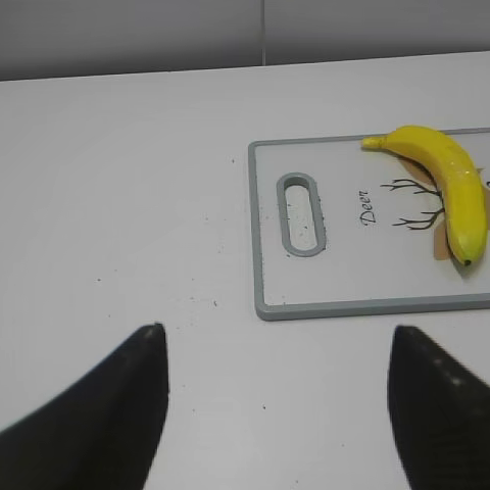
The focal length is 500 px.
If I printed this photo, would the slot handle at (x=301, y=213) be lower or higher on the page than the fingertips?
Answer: Higher.
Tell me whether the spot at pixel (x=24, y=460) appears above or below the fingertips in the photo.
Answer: Below.
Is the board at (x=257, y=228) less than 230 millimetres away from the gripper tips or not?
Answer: No.
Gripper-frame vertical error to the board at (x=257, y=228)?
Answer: Down: 95 millimetres.
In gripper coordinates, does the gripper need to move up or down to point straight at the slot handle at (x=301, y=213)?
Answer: Down.
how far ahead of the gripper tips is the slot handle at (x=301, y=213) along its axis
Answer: 370 millimetres.
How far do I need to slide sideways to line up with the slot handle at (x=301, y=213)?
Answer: Right: 28 millimetres.
